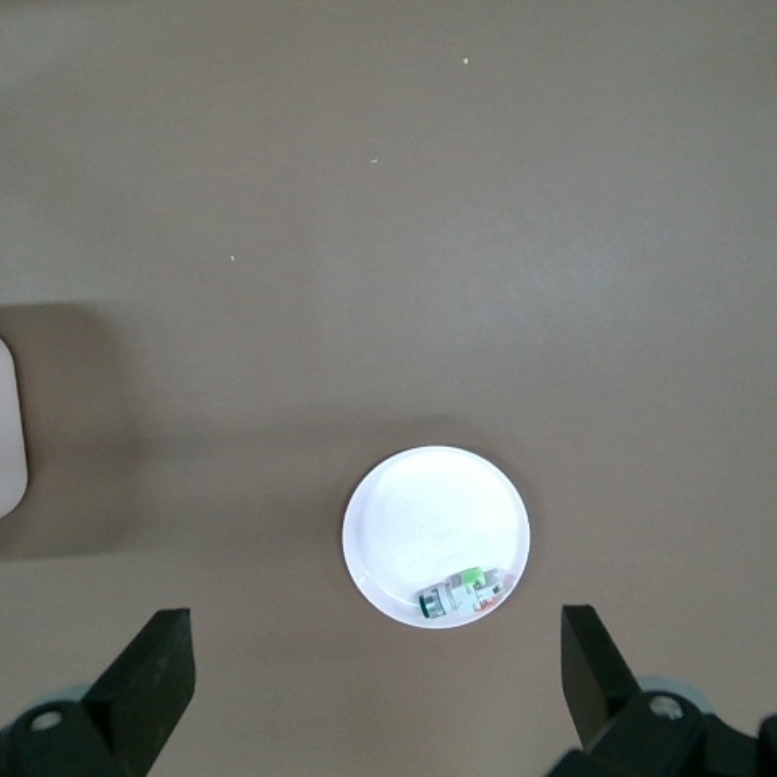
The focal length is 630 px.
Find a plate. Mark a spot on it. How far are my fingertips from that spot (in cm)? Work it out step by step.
Where the fingertips would meet: pixel (376, 619), depth ≈ 16.4 cm
Plate: pixel (434, 513), depth ≈ 62.4 cm
Forward = object depth - fingertip depth = 62.4 - 16.4 = 46.0 cm
Right of the fingertips ≈ 2.7 cm
Down from the fingertips ≈ 6.2 cm
Distance = sqrt(forward^2 + right^2 + down^2) = sqrt(46.0^2 + 2.7^2 + 6.2^2) = 46.5 cm
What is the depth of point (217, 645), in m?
0.645
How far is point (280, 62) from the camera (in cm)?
59.5
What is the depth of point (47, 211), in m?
0.610
